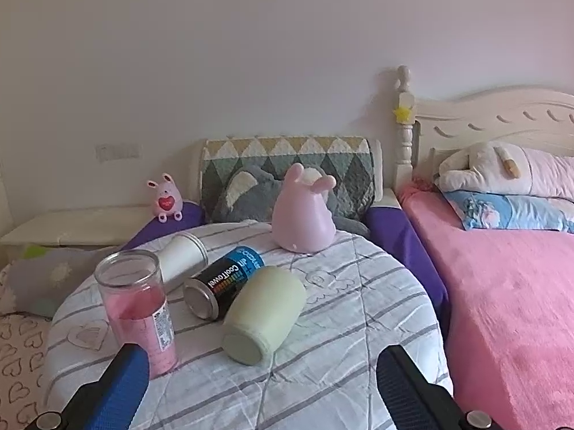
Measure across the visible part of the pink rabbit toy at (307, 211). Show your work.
Physical size ≈ 13.2 cm
Endpoints: (294, 252), (319, 177)
Size in the image = √((319 − 294)² + (252 − 177)²) = 79 px
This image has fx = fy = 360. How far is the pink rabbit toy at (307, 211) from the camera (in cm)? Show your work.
Depth = focal length × physical size / size in the image = 360 × 13.2 / 79 = 60.2 cm
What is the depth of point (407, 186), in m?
1.315
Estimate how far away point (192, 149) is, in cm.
148.7
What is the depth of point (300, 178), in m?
0.589
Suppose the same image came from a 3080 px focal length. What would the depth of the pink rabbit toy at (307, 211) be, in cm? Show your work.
Depth = focal length × physical size / size in the image = 3080 × 13.2 / 79 = 514.6 cm
